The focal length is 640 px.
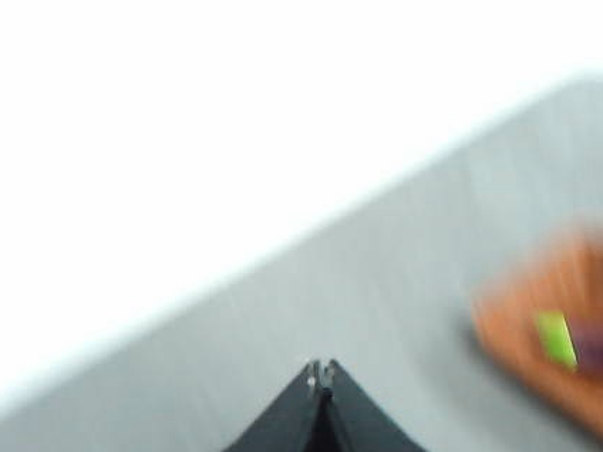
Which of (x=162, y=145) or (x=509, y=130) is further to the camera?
(x=509, y=130)

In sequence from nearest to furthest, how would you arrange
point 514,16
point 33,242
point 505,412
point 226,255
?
1. point 505,412
2. point 33,242
3. point 226,255
4. point 514,16

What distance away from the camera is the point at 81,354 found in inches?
30.78

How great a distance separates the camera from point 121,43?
67.3 cm

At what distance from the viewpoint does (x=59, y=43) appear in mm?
638

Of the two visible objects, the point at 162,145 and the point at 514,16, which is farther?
the point at 514,16

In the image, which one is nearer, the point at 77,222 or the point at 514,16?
the point at 77,222

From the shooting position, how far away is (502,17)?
96.8 centimetres

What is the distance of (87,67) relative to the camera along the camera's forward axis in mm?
664

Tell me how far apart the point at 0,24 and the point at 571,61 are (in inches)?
34.63

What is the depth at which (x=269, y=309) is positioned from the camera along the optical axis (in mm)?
783

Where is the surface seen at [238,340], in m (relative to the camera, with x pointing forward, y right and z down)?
(0.751, -0.074, 0.134)

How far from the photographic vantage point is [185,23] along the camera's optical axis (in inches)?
27.67

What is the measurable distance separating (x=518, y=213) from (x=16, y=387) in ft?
2.135

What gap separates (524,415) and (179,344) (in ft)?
1.289

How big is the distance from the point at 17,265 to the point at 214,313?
0.226 m

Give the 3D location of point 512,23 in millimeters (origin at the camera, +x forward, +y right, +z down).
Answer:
(984, 320, -307)

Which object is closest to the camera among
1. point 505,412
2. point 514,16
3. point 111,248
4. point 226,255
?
point 505,412

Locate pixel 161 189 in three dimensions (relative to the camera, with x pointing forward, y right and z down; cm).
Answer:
(77.9, -16.7, -4.3)

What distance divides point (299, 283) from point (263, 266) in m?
0.063

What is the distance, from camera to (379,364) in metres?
0.683

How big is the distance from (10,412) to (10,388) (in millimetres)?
40

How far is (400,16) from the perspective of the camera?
2.831 ft
